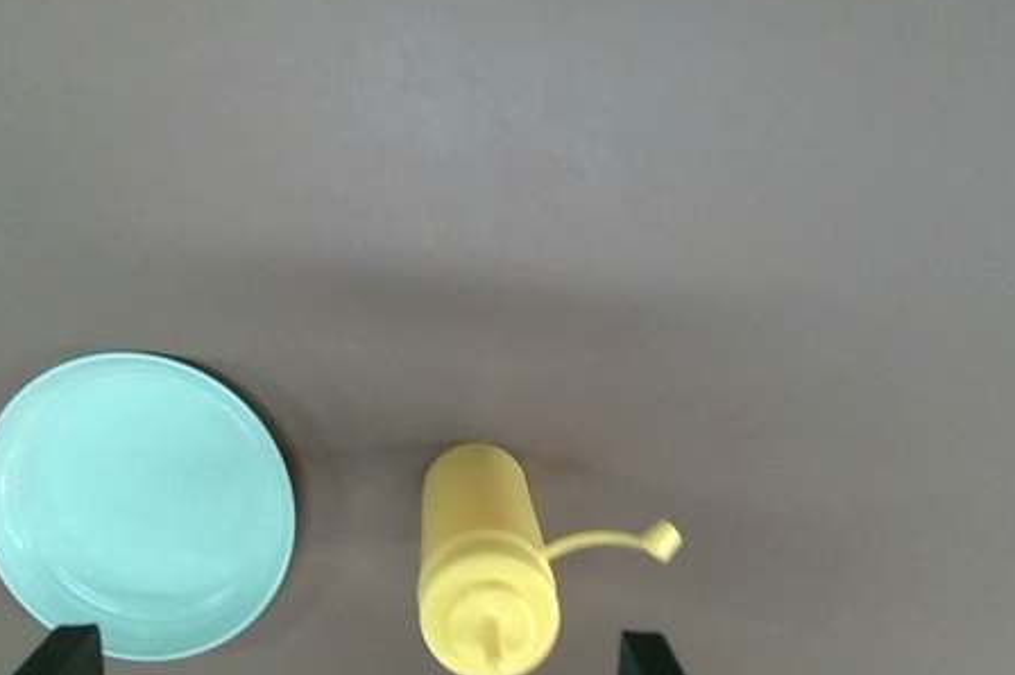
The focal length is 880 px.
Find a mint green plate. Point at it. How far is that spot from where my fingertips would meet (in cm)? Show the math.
Where the fingertips would meet: at (369, 653), depth: about 16.4 cm
Mint green plate: at (137, 501), depth: about 55.3 cm
Ahead = object depth - fingertip depth = 55.3 - 16.4 = 38.9 cm
Right of the fingertips: about -17.2 cm
Down from the fingertips: about 4.6 cm
Distance = sqrt(ahead^2 + right^2 + down^2) = sqrt(38.9^2 + (-17.2)^2 + 4.6^2) = 42.8 cm
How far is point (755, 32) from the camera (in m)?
0.492
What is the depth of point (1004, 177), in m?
0.498
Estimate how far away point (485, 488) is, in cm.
46.2
